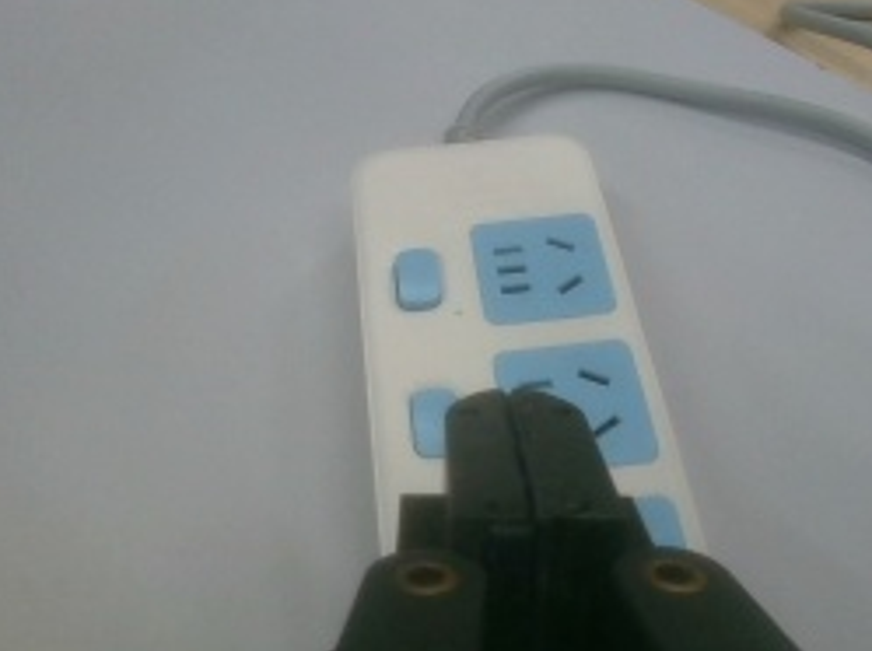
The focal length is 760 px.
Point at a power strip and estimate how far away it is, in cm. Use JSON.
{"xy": [495, 295], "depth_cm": 19.8}
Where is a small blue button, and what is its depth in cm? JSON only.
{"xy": [418, 264], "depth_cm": 20.3}
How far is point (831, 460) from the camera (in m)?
0.21
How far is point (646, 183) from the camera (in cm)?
25.7
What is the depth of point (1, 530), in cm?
20.1
